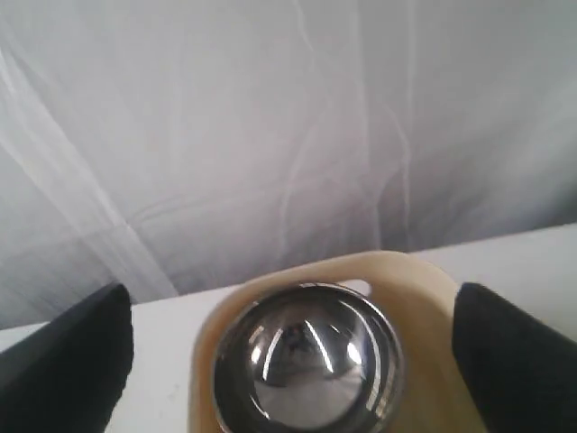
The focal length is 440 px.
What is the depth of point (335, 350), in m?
0.298
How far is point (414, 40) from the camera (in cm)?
37.4
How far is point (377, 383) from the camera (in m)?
0.276
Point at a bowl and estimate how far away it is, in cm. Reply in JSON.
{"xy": [306, 362], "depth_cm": 29.6}
